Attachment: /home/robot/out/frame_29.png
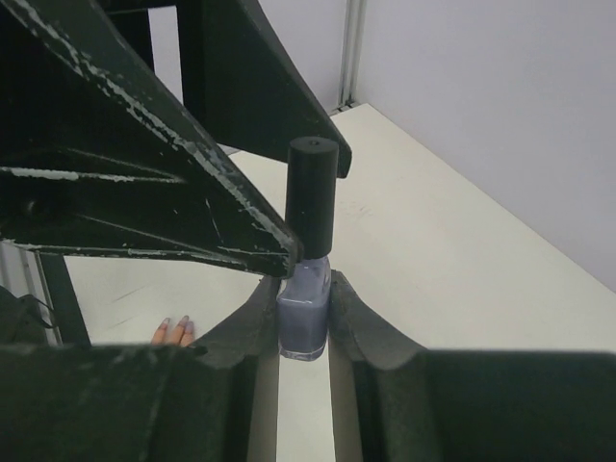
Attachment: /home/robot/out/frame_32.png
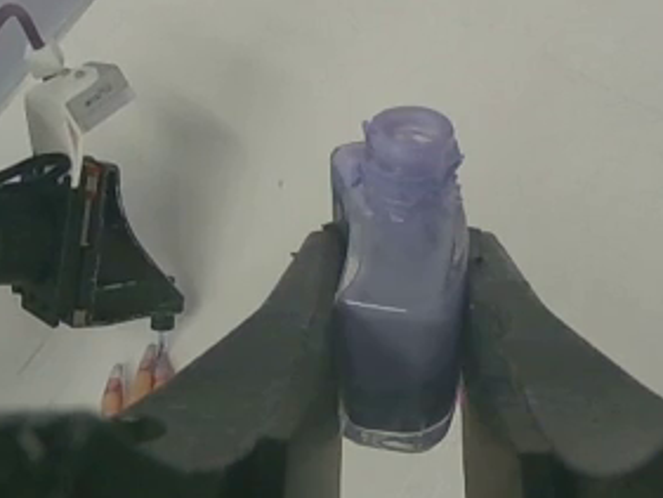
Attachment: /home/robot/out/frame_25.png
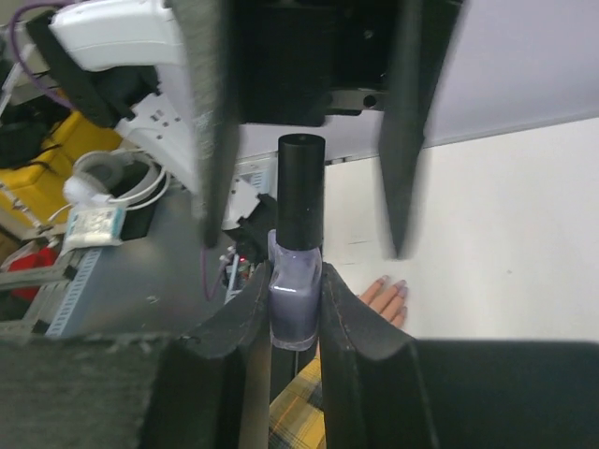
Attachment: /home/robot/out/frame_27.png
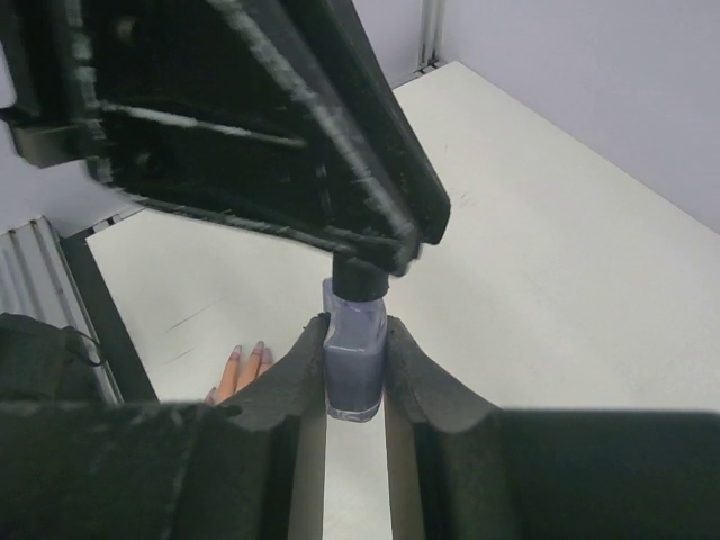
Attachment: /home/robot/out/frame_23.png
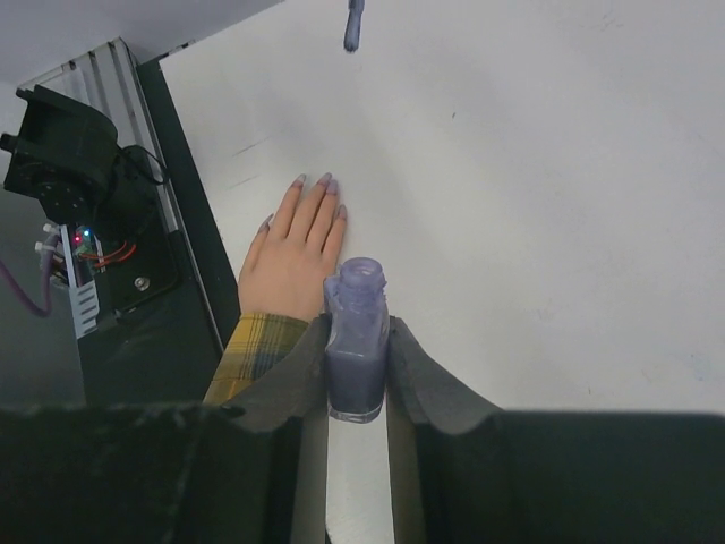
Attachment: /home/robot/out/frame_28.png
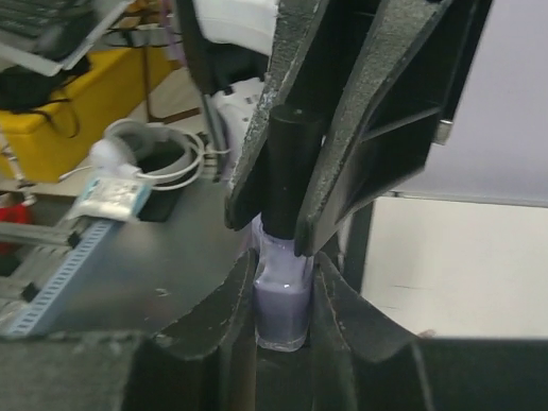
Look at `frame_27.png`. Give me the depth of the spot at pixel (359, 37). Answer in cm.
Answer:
Looking through the camera, the spot at pixel (359, 37) is about 10.0 centimeters away.
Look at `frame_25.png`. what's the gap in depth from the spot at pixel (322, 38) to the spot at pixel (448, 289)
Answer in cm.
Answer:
The spot at pixel (448, 289) is farther from the camera than the spot at pixel (322, 38) by 37.8 centimeters.
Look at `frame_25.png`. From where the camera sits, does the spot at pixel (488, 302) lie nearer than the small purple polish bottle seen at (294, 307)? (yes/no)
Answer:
No
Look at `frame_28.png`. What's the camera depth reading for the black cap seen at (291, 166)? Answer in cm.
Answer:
The picture puts the black cap seen at (291, 166) at a depth of 10.7 centimeters.
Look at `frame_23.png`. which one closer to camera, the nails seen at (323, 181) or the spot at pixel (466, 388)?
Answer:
Comparing how far the nails seen at (323, 181) and the spot at pixel (466, 388) are from the camera, the nearer is the spot at pixel (466, 388).
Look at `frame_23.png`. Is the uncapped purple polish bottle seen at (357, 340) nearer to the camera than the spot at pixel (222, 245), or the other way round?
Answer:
In the comparison between the spot at pixel (222, 245) and the uncapped purple polish bottle seen at (357, 340), the closer to the camera is the uncapped purple polish bottle seen at (357, 340).
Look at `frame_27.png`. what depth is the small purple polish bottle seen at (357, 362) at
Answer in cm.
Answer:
The small purple polish bottle seen at (357, 362) lies at roughly 11.6 centimeters from the camera.
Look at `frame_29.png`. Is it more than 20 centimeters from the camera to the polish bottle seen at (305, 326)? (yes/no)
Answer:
No
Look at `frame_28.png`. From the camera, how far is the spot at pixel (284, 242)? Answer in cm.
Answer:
The spot at pixel (284, 242) is at a depth of 11.8 centimeters.
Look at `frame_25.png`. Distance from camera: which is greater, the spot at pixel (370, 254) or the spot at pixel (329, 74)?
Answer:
Ranking the spot at pixel (370, 254) and the spot at pixel (329, 74) by depth, the farther comes out as the spot at pixel (370, 254).
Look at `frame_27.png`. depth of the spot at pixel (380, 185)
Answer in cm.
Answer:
The camera is separated from the spot at pixel (380, 185) by 10.0 centimeters.
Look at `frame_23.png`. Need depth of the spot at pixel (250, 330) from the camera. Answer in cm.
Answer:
Relative to the camera, the spot at pixel (250, 330) sits at a depth of 35.4 centimeters.
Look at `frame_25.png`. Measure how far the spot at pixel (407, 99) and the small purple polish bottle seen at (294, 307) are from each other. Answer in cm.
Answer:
Going straight from the spot at pixel (407, 99) to the small purple polish bottle seen at (294, 307) covers 8.1 centimeters.
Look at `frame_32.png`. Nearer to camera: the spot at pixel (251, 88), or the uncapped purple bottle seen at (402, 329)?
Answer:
Of the uncapped purple bottle seen at (402, 329) and the spot at pixel (251, 88), the one nearer the lens is the uncapped purple bottle seen at (402, 329).
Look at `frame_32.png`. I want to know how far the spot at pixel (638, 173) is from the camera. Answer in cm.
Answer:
The distance between the lens and the spot at pixel (638, 173) is 54.9 centimeters.
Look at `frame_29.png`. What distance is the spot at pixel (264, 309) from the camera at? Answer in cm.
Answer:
The distance between the lens and the spot at pixel (264, 309) is 10.1 centimeters.
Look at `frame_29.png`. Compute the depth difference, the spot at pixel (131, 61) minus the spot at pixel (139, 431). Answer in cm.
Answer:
The spot at pixel (131, 61) is farther from the camera than the spot at pixel (139, 431) by 4.7 centimeters.
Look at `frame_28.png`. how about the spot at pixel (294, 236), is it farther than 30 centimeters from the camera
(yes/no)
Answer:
No
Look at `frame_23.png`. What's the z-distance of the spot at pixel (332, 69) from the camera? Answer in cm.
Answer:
The depth of the spot at pixel (332, 69) is 51.7 centimeters.
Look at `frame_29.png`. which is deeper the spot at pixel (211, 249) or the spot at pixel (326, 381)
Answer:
Of the spot at pixel (211, 249) and the spot at pixel (326, 381), the one sitting further away is the spot at pixel (326, 381).
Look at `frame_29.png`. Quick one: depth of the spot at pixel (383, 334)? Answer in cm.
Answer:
From the lens, the spot at pixel (383, 334) is about 8.6 centimeters away.
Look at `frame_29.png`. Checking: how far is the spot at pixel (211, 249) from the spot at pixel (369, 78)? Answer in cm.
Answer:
The estimated distance from the spot at pixel (369, 78) to the spot at pixel (211, 249) is 85.0 centimeters.
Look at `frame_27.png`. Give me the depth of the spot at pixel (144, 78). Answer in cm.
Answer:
Seen from the camera, the spot at pixel (144, 78) lies at a depth of 9.9 centimeters.
